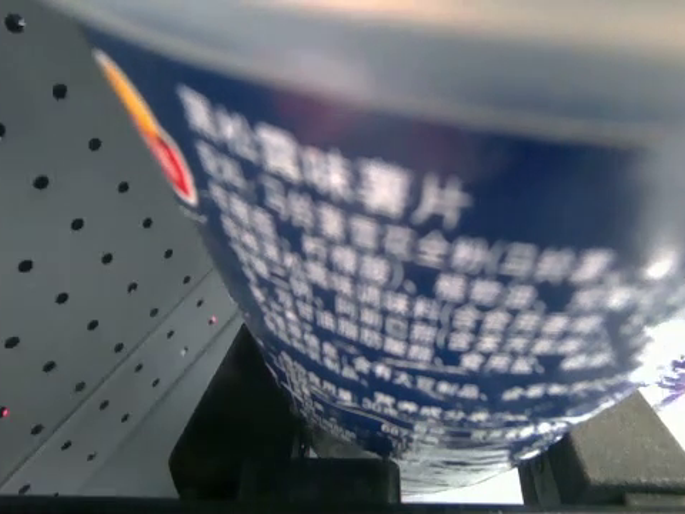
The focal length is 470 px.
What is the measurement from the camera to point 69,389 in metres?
0.231

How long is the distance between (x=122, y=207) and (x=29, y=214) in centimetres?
3.9

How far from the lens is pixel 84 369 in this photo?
234 millimetres

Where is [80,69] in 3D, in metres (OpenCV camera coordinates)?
(-0.097, -0.070, 0.178)

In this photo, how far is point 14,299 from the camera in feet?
0.626

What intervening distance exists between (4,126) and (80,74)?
0.032 m

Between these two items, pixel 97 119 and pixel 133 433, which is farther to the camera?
pixel 133 433

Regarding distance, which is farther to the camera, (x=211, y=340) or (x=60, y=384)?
(x=211, y=340)

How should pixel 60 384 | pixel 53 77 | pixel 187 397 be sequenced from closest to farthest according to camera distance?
pixel 53 77 < pixel 60 384 < pixel 187 397

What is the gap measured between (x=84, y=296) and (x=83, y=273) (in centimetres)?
1.2

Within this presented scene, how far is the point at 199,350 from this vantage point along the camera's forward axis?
0.308 metres

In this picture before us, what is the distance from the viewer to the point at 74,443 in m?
0.248

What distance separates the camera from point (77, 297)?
21.5 cm

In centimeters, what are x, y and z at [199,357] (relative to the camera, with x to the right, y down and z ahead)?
(-9.4, 6.6, 31.1)

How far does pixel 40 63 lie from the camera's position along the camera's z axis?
0.544 feet

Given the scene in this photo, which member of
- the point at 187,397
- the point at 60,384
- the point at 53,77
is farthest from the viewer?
the point at 187,397

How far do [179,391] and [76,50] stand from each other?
0.208 metres

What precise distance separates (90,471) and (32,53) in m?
0.217

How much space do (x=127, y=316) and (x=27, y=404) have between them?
2.22 inches

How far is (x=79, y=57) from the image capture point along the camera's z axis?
0.176 meters

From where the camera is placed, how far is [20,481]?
22.7 cm

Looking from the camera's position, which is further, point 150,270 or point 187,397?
point 187,397

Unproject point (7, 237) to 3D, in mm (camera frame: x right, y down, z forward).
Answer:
(-125, -7, 179)
